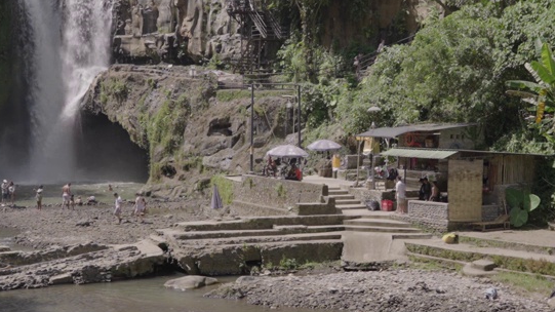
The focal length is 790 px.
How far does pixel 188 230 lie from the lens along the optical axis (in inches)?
882

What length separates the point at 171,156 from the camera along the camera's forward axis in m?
36.5

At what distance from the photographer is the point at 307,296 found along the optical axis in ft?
58.3

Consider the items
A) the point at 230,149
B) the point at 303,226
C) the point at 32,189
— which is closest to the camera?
the point at 303,226

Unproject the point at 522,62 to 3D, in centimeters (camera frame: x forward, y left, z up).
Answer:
(2372, -740, 283)

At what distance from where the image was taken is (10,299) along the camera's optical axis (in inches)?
717

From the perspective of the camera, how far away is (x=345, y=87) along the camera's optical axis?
1269 inches

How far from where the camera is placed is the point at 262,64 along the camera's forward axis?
3994cm

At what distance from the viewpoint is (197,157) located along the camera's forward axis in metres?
35.0

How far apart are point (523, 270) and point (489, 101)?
7798 mm

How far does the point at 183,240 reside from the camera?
71.2 feet

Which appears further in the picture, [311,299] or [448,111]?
[448,111]

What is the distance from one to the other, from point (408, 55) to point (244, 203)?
298 inches

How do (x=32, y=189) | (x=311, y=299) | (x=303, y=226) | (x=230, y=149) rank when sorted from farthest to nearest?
(x=32, y=189) > (x=230, y=149) > (x=303, y=226) > (x=311, y=299)

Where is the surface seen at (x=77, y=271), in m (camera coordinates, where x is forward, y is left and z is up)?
(20.04, 5.10, -2.94)

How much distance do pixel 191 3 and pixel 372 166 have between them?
2044 cm

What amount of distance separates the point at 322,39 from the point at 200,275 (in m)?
19.1

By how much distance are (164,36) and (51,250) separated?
2339 cm

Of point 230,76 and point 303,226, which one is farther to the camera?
point 230,76

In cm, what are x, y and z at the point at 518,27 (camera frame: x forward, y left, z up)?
(2440, -748, 400)

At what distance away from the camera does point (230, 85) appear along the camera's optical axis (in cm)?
3704

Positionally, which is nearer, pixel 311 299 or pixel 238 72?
pixel 311 299

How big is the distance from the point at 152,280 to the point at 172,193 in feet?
48.7
